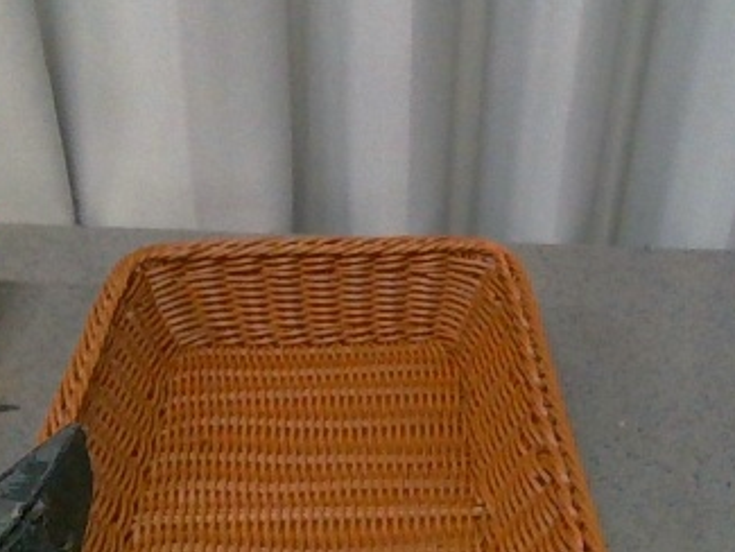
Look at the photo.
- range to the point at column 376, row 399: 51.1 cm
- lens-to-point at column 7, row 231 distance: 69.7 cm
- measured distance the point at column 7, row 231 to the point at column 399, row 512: 41.8 cm
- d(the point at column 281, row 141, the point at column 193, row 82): 7.8 cm
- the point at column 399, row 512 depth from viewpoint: 44.0 cm
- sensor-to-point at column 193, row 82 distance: 61.4 cm
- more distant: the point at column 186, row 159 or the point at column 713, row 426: The point at column 186, row 159
